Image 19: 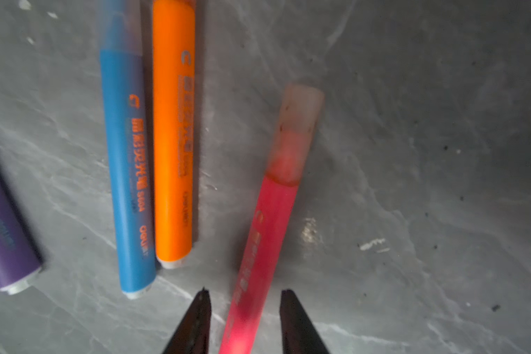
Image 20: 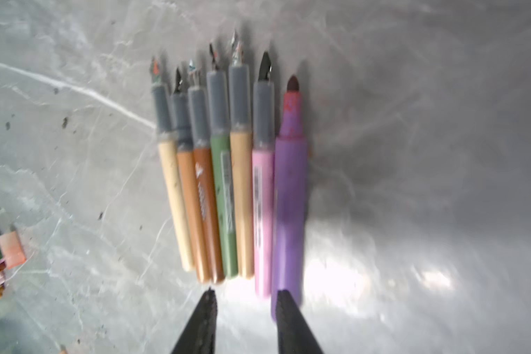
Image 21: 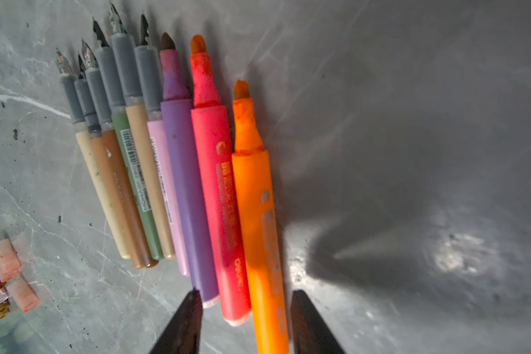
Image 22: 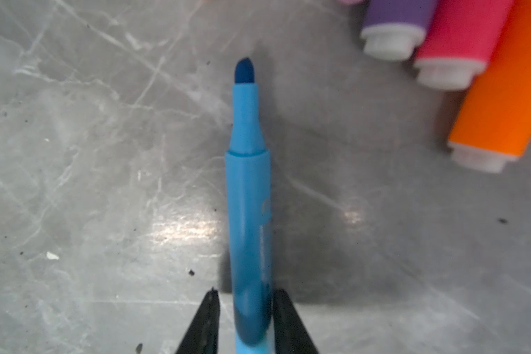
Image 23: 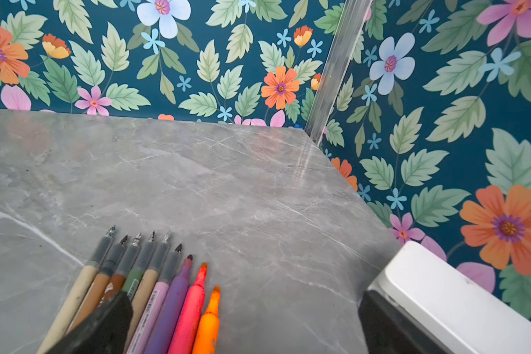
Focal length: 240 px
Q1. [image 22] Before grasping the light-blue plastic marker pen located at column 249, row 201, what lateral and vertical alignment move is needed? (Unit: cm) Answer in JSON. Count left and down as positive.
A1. {"left_cm": -0.3, "down_cm": -4.5}

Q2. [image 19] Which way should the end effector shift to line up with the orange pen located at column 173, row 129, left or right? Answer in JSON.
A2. {"value": "left"}

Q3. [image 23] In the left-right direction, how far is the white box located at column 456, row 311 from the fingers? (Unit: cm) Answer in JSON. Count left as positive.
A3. {"left_cm": -16.1}

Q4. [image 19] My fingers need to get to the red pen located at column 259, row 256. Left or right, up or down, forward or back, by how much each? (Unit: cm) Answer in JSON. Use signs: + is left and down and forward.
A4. {"left_cm": -0.8, "down_cm": -1.1, "forward_cm": 1.2}

